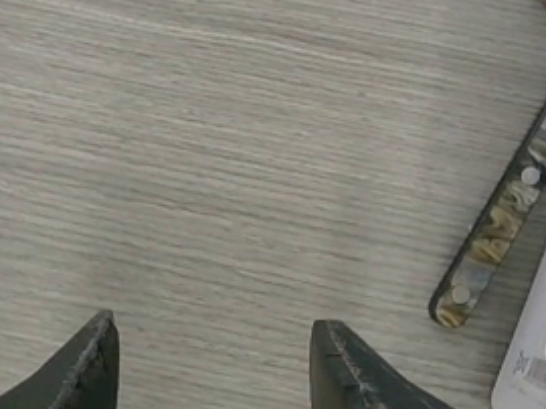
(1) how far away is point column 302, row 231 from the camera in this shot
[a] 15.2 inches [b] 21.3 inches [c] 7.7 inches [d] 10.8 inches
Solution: d
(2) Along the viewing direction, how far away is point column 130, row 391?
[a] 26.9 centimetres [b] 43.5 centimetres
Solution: a
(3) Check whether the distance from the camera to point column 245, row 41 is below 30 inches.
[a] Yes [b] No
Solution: a
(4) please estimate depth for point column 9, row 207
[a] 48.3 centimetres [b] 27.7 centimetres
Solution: b
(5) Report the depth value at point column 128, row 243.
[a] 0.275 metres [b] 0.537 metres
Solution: a
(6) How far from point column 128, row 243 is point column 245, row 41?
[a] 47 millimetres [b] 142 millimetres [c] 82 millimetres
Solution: c
